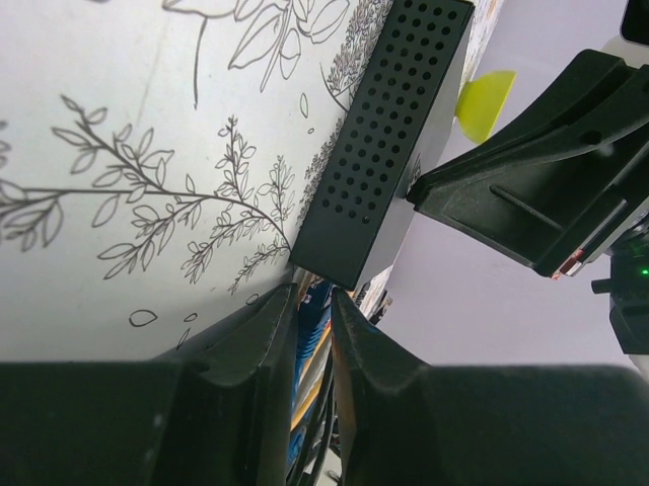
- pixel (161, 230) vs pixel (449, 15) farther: Pixel (449, 15)
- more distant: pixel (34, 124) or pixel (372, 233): Pixel (372, 233)
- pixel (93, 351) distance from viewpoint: 6.4 centimetres
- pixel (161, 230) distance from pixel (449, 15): 11.2 centimetres
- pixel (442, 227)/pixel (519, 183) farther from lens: Pixel (442, 227)
